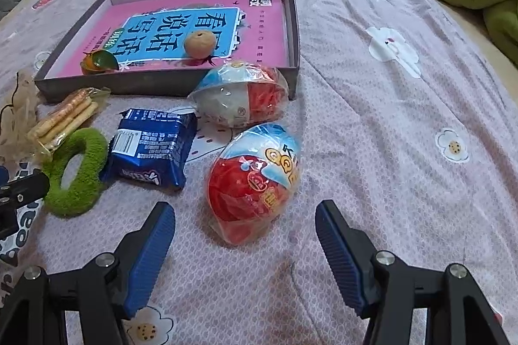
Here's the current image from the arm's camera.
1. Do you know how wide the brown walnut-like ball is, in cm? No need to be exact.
roughly 3cm
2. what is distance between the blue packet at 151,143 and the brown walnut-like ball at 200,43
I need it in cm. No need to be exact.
roughly 12cm
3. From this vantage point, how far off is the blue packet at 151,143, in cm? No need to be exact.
roughly 18cm
